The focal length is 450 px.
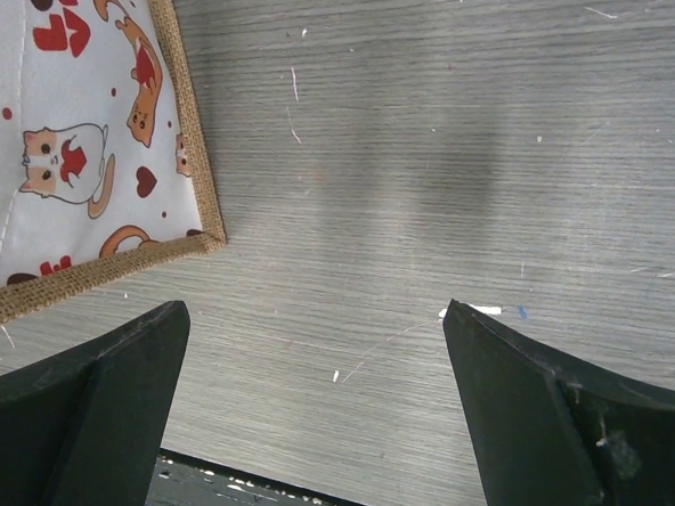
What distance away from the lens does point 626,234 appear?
0.682 ft

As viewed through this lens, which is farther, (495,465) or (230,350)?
(230,350)

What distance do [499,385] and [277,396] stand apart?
0.699 feet

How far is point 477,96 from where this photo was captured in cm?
21.0

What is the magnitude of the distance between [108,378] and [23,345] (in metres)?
0.344

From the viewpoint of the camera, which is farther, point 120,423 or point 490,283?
point 490,283

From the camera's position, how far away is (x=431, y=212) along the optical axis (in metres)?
0.231

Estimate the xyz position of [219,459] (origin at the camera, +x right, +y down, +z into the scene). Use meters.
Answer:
(-0.088, 0.154, 0.327)

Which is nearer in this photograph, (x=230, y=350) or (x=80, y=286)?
(x=80, y=286)

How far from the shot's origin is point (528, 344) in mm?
104

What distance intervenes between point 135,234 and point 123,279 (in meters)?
0.111

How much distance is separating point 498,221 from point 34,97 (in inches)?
8.14

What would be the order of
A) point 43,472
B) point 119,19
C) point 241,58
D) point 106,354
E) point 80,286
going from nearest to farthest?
point 43,472
point 106,354
point 80,286
point 119,19
point 241,58

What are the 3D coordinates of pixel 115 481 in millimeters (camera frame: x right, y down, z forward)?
(-49, 51, 97)

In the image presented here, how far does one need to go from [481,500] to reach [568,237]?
0.167m

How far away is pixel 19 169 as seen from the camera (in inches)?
6.20

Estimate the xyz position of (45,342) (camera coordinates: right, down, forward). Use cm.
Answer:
(-23.6, 7.2, 35.0)

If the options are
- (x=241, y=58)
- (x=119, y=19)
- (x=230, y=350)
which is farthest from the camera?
(x=230, y=350)

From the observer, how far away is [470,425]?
0.127m

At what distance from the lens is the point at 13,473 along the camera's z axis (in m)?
0.064

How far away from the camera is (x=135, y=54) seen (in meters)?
0.211

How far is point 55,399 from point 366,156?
18.7 cm

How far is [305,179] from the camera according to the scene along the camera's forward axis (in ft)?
0.808
